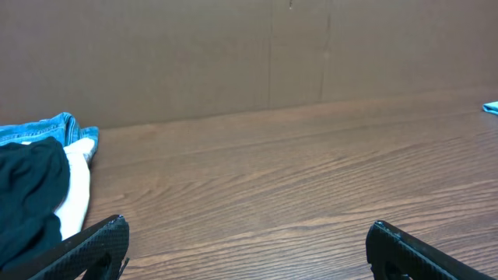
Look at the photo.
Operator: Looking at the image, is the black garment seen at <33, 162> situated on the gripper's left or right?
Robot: Left
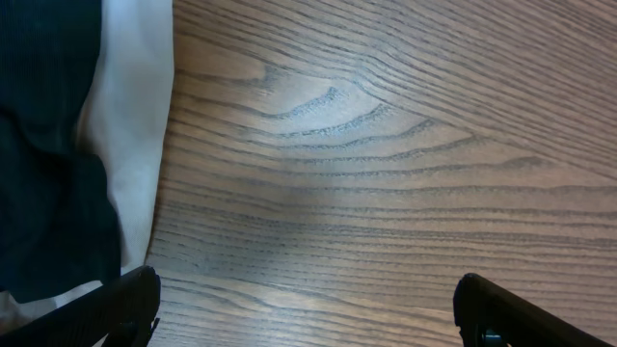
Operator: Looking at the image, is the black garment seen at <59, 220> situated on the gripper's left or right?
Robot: Left
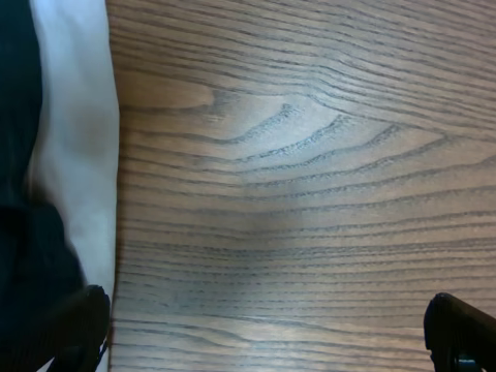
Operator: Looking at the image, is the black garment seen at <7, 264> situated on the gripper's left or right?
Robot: Left
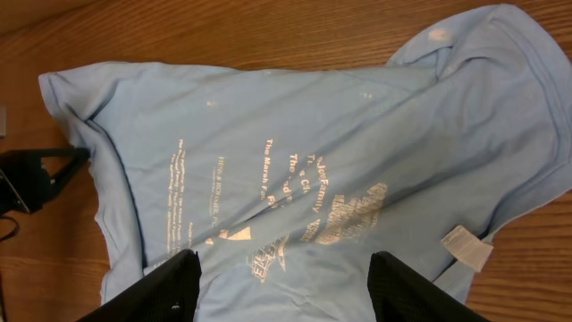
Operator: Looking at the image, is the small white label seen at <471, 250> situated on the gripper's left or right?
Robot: Right
